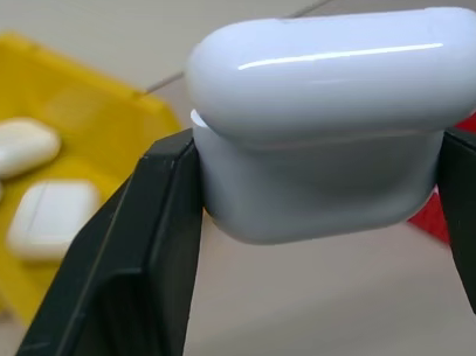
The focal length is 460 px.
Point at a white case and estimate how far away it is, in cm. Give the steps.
Position in the image: (338, 124)
Edge pixels: (194, 138), (471, 113)
Span in the image = √((471 − 194)² + (138 − 113)²) = 278 px
Physical span ≈ 4.8 cm
Distance from the camera = focal length × physical span ÷ span in the image = 460 × 4.8 ÷ 278 = 7.9 cm
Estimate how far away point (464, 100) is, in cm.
7.3
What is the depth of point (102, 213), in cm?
6.8
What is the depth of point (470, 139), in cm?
8.6
